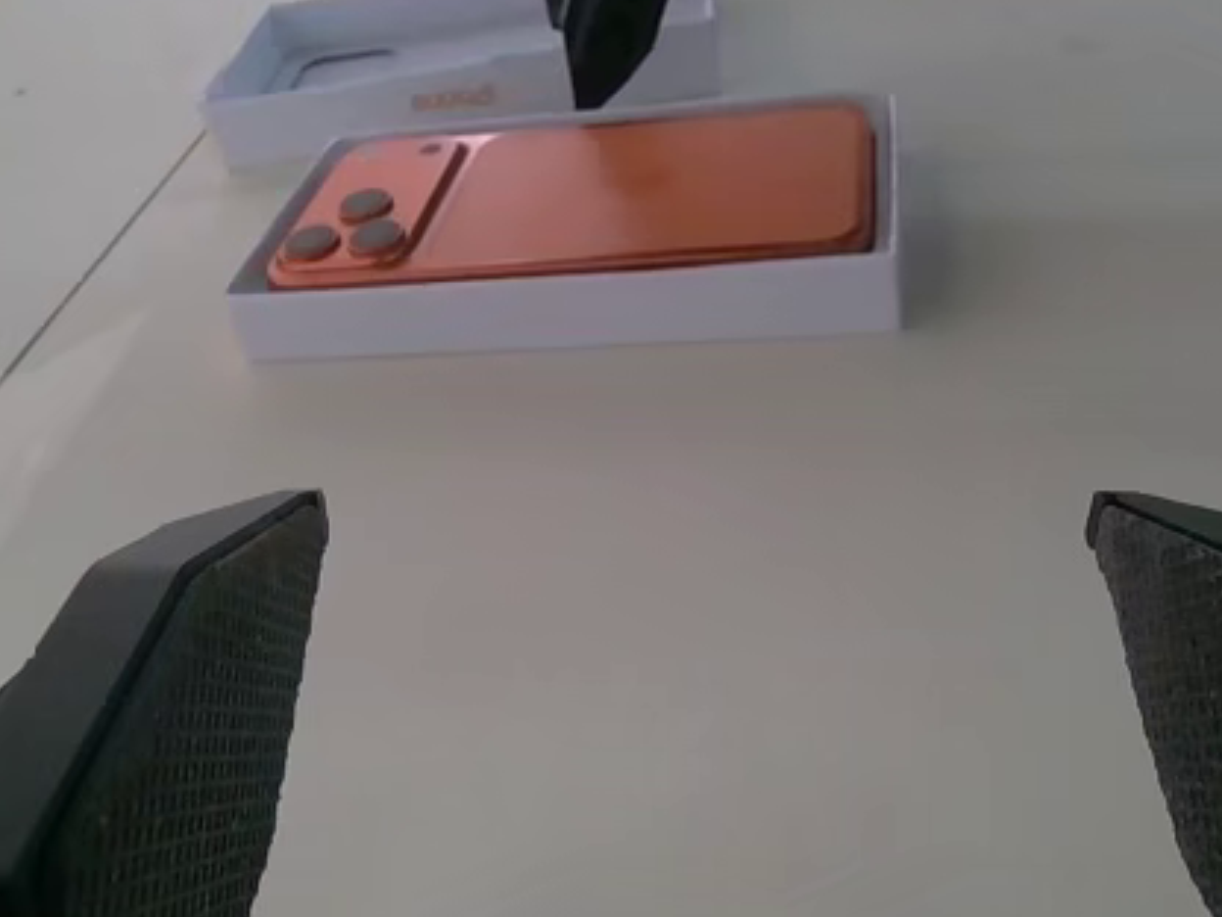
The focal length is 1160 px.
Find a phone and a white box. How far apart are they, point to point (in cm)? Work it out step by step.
Phone: pixel (721, 186), depth ≈ 29.3 cm
White box: pixel (850, 292), depth ≈ 26.7 cm
Offset across the image ≈ 4.0 cm
Depth offset = 29.3 - 26.7 = 2.6 cm
Distance = sqrt(offset across the image^2 + depth offset^2) = sqrt(4.0^2 + 2.6^2) = 4.8 cm
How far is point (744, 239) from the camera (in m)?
0.272
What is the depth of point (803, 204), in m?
0.279
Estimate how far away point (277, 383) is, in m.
0.312
